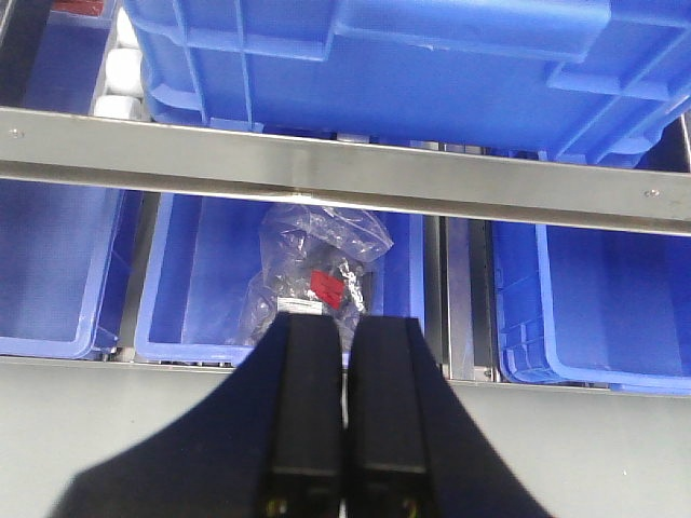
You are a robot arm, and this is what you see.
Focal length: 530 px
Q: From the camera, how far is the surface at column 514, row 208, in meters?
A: 0.380 meters
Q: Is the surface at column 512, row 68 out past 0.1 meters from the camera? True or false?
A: True
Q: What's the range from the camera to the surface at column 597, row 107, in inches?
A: 11.5 inches
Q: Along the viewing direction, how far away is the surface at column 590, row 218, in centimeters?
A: 39.2 centimeters
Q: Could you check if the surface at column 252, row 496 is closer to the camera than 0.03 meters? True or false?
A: False
